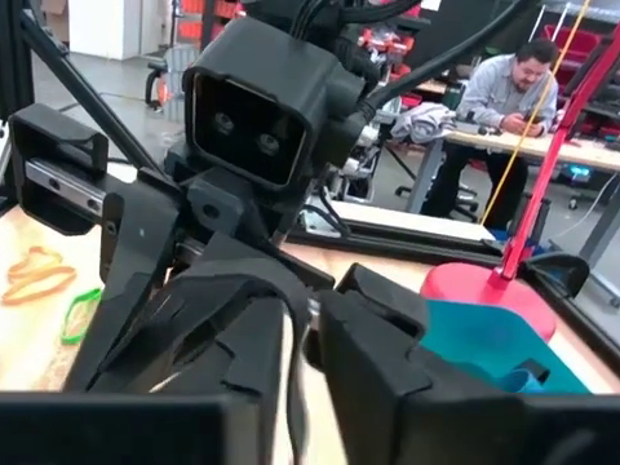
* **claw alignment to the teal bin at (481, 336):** right: 21.0 cm, down: 18.3 cm
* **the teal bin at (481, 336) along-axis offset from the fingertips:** 25.5 cm
